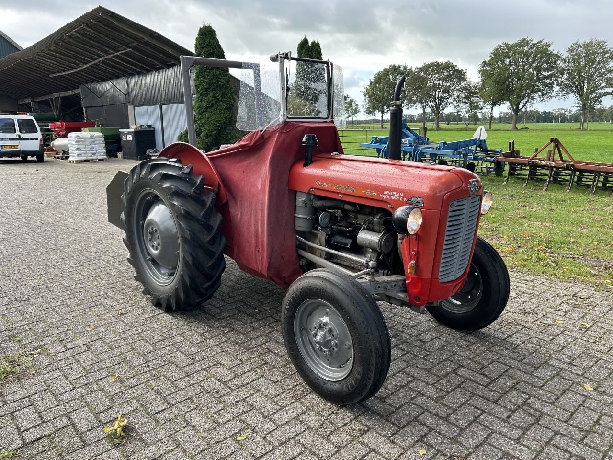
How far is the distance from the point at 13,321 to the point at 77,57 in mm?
20303

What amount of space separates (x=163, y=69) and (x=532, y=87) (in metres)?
45.1

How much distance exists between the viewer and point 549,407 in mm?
2688

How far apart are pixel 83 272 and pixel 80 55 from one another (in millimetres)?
18775

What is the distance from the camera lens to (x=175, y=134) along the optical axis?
18.3m

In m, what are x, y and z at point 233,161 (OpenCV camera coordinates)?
(-0.61, -0.57, 3.65)

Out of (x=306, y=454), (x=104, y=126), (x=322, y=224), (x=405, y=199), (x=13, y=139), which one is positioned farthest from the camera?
(x=104, y=126)

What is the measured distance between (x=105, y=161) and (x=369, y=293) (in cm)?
1830

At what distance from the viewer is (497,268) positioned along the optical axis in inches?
133

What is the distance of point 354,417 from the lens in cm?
259

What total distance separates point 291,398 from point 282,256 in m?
1.12

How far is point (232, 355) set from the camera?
10.7 feet

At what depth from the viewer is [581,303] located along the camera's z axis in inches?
165

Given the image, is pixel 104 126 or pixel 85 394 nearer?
pixel 85 394

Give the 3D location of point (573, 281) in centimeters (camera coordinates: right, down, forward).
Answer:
(288, 56, 472)

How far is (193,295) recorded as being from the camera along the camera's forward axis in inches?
145

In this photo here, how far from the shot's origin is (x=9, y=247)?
237 inches

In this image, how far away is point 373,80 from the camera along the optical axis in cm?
5984

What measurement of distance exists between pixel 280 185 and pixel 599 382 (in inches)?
102

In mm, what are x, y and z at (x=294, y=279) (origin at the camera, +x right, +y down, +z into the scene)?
(-97, 406, 3623)

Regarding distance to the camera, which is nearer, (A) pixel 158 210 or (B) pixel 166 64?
(A) pixel 158 210

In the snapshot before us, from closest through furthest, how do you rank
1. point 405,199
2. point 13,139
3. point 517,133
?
point 405,199 → point 13,139 → point 517,133

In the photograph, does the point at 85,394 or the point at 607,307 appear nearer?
the point at 85,394
